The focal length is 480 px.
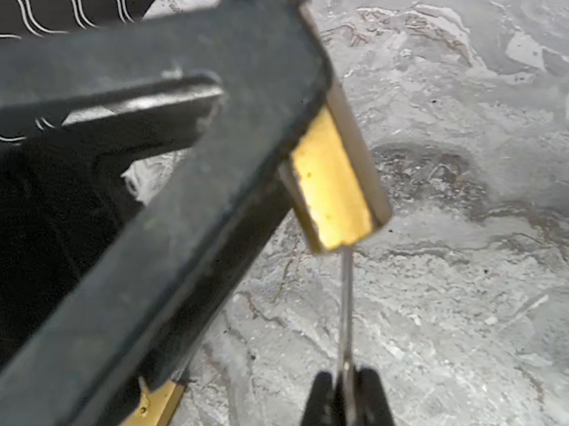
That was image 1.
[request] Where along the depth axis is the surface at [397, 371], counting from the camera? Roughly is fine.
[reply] 0.27 m.
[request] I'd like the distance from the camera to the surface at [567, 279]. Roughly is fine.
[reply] 0.24 m.
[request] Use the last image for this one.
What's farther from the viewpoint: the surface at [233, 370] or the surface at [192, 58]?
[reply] The surface at [233, 370].
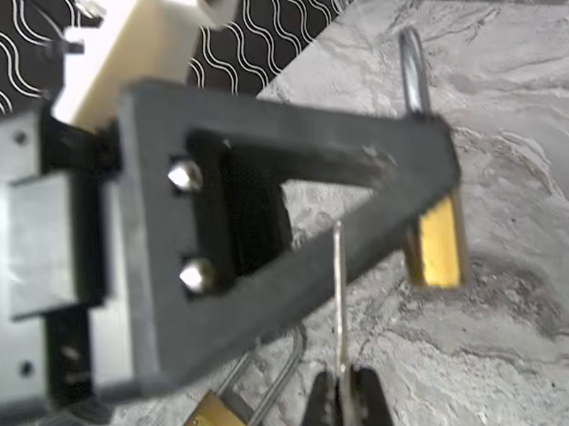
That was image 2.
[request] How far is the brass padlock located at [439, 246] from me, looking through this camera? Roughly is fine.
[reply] 0.11 m.
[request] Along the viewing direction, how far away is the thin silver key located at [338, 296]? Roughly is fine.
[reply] 0.11 m.
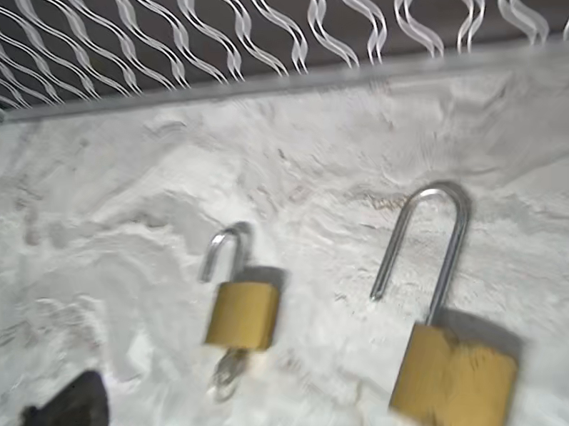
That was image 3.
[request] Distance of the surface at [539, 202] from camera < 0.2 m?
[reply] No.
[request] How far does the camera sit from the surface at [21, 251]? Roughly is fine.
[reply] 0.55 m.
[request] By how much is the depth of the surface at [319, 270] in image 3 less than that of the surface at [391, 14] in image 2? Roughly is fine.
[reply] 0.30 m.
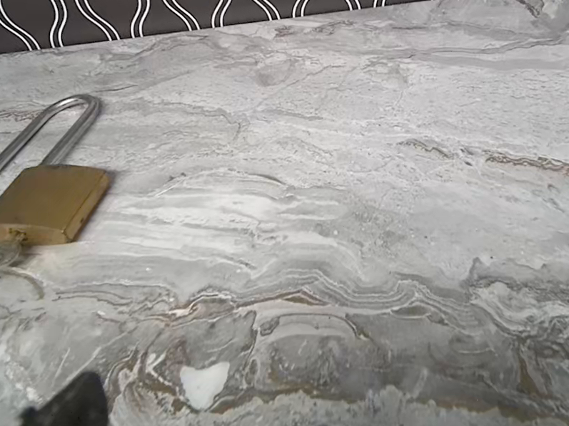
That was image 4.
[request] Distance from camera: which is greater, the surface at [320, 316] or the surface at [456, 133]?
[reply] The surface at [456, 133].
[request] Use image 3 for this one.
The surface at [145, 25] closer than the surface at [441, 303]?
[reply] No.
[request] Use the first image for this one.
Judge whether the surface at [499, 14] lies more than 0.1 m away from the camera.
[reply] Yes.
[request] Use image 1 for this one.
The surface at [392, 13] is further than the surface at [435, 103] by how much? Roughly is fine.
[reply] 0.06 m.
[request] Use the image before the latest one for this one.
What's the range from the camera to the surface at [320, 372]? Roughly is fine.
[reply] 0.32 m.
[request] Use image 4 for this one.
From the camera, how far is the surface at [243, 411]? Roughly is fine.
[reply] 0.21 m.
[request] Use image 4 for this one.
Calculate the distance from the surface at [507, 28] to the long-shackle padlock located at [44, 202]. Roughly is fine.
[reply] 0.35 m.
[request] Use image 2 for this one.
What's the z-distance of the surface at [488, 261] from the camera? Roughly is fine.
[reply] 0.35 m.
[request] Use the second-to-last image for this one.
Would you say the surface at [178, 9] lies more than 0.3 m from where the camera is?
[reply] Yes.
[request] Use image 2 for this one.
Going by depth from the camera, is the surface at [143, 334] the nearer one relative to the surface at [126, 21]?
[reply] Yes.
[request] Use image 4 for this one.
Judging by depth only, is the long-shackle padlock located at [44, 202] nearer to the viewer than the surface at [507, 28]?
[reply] Yes.
